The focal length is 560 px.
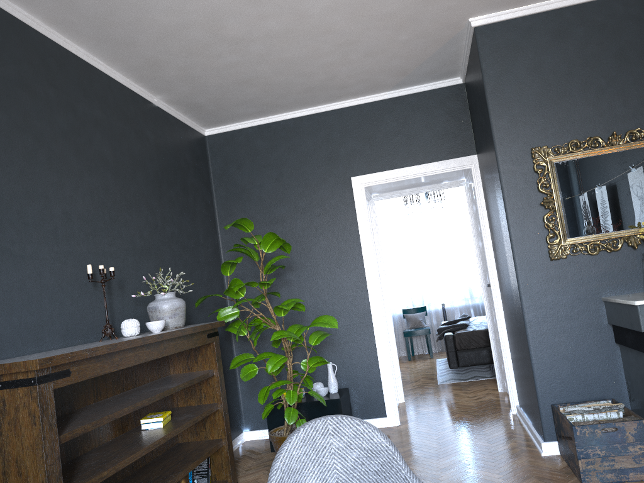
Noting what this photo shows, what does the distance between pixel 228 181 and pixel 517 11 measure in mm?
2914

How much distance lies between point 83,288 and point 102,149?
3.18 feet

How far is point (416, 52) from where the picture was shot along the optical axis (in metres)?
4.33

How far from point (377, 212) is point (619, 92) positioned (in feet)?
19.8

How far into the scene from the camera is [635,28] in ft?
12.1

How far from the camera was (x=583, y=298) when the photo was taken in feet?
12.1

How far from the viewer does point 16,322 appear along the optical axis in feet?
8.65

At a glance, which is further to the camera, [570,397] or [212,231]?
[212,231]

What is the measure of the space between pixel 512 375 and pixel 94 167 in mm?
3689

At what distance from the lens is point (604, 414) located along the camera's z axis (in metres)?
3.25

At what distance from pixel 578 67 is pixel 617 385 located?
2124 millimetres

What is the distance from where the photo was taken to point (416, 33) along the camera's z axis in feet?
13.1

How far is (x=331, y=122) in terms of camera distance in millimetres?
5238

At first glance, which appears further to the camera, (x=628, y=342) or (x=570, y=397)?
(x=570, y=397)

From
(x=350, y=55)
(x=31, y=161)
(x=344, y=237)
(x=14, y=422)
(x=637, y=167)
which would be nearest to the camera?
(x=14, y=422)

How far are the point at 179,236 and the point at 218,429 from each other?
1.58 m

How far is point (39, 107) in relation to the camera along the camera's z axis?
3.05 metres

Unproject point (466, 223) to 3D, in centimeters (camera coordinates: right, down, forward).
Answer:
(242, -45, 935)

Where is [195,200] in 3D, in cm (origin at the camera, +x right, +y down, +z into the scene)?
(-113, -44, 498)

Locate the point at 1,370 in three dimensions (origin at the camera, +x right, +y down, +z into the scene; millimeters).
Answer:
(-1205, 450, 2098)

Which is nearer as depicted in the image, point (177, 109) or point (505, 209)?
point (505, 209)

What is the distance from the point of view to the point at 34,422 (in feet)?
6.91

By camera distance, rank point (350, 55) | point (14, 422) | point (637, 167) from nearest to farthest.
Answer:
1. point (14, 422)
2. point (637, 167)
3. point (350, 55)
